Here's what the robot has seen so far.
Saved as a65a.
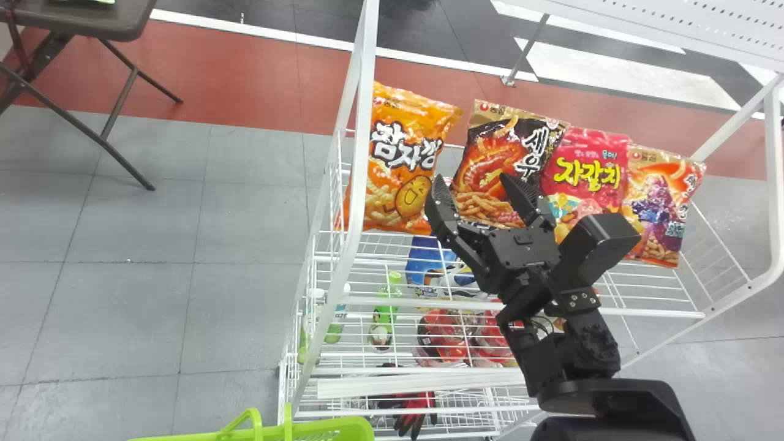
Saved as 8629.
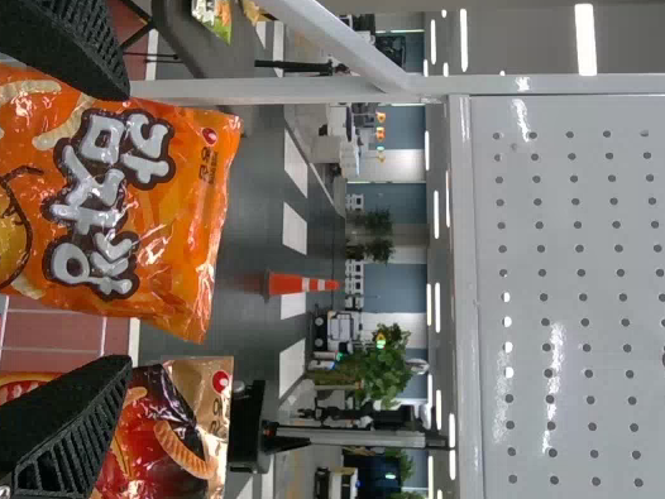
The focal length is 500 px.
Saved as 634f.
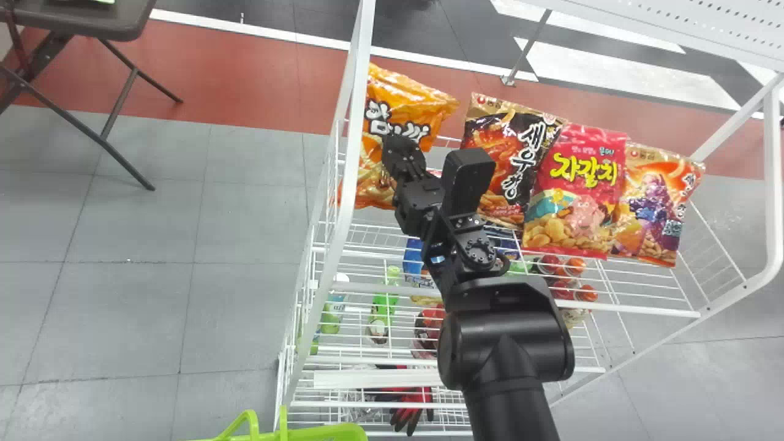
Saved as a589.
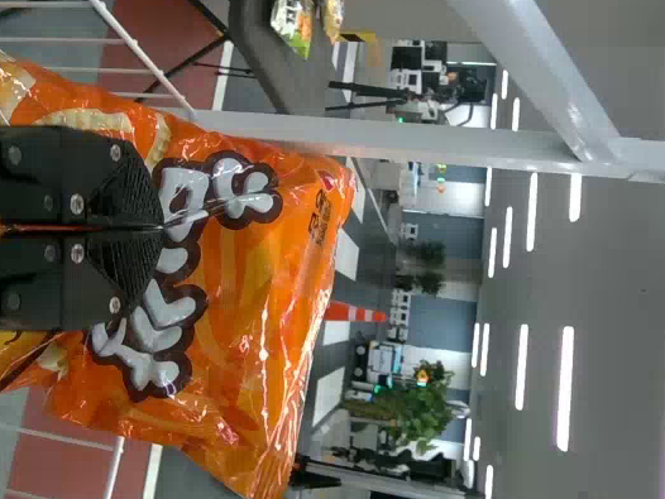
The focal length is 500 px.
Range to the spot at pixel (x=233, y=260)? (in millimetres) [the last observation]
About 172 mm.
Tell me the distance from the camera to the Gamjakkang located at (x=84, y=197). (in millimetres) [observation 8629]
About 280 mm.
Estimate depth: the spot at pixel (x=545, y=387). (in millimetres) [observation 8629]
About 298 mm.
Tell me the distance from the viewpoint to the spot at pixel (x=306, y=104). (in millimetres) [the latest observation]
About 1398 mm.
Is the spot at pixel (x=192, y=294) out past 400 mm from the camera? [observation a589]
No.
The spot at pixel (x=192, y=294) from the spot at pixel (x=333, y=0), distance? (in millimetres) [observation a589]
About 1459 mm.
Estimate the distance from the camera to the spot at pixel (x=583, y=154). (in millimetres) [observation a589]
About 192 mm.
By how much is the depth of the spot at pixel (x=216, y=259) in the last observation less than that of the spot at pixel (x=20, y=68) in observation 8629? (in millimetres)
92 mm.
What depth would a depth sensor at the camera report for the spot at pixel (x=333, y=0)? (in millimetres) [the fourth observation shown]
About 1421 mm.
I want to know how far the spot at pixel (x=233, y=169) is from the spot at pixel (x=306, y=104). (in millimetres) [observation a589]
About 1282 mm.
